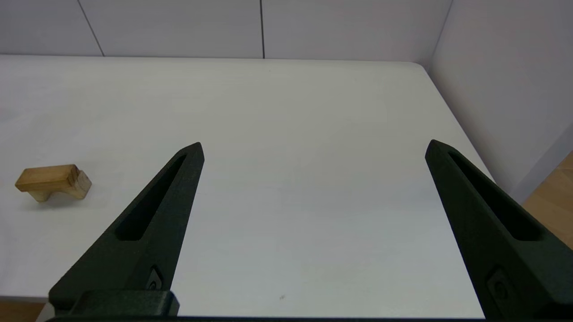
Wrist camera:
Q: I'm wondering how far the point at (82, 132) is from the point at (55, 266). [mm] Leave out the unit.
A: 253
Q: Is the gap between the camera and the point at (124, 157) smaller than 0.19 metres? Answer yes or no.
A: No
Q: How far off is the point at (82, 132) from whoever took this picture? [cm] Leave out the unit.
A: 48.9
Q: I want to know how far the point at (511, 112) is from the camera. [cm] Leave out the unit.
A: 38.2
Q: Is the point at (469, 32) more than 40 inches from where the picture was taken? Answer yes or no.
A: No
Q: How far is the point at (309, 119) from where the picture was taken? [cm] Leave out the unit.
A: 51.4
